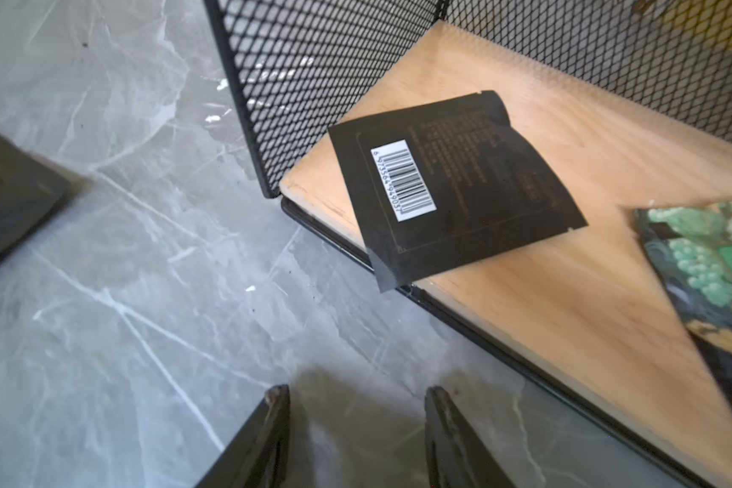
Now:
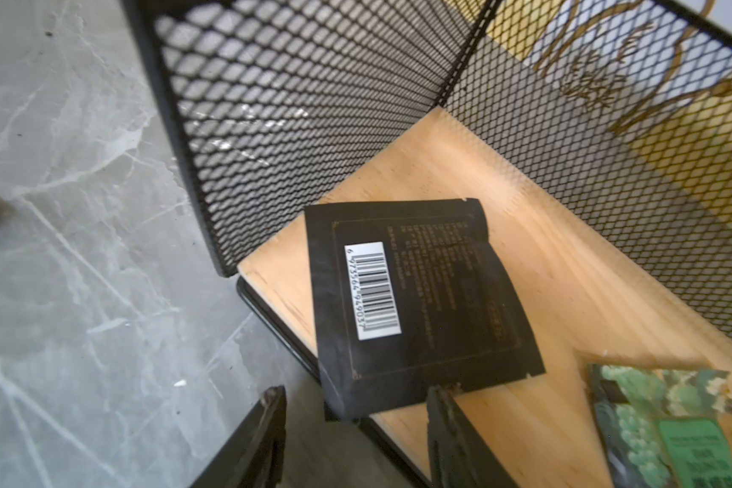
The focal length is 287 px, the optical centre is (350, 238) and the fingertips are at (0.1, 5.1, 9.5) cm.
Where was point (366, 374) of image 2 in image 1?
[410, 247]
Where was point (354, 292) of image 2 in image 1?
[387, 185]
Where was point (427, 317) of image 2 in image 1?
[459, 193]
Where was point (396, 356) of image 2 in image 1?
[436, 228]
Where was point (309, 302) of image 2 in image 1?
[347, 200]
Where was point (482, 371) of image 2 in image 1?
[521, 231]
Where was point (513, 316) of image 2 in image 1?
[546, 181]
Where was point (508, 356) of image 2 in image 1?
[546, 214]
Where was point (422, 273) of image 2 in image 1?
[448, 158]
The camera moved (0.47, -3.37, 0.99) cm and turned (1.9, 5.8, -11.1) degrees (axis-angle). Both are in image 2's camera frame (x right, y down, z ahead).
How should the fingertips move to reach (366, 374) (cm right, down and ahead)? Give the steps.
Match in image 1: (410, 247)
Lens distortion: small
Corrected for the turn = (410, 247) rotated by (-1.9, -5.8, 11.1) degrees = (377, 265)
Disparity in y = 265 - 374 = -109 px
Pixels from centre = 265 - 238 = 27 px
Depth = (focal length × move down - pixels from centre × move ahead) / disparity = (287 × (-3.37) - 27 × 0.99) / (-109) = (-967.19 - 26.73) / (-109) = -993.92 / (-109) = 9.1 cm
Right of the camera ≈ 0.5 cm
Down from the camera ≈ 4.0 cm
From the fingertips = (right, down, depth) - fingertips = (0.5, 4.0, 9.1) - (0.1, 5.1, 9.5) = (0.4, -1.1, -0.4) cm
Would the fingertips close on that exact spot? maybe
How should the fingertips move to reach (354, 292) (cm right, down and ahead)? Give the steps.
Match in image 1: (387, 185)
Lens distortion: small, but non-square pixels can throw off triangulation
Estimated depth ≈ 11.2 cm
Right of the camera = (x - centre x) × depth / focal length = (354 - 350) × 11.2 / 287 = 0.2 cm
Down from the camera = (y - centre y) × depth / focal length = (292 - 238) × 11.2 / 287 = 2.1 cm
From the fingertips = (right, down, depth) - fingertips = (0.2, 2.1, 11.2) - (0.1, 5.1, 9.5) = (0.1, -3.0, 1.7) cm
Would the fingertips close on that exact spot? no
